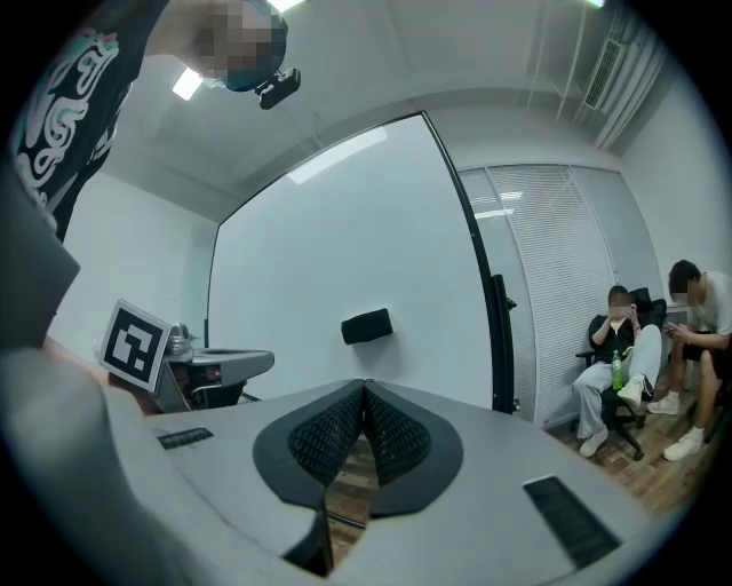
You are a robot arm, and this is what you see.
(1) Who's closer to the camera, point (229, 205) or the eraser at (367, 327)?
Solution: eraser at (367, 327)
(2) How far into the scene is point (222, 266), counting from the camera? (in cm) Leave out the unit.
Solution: 69.9
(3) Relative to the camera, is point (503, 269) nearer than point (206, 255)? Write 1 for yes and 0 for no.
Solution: 1
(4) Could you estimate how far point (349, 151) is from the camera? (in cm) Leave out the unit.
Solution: 47.7
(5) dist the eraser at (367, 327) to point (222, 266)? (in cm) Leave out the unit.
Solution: 81.9
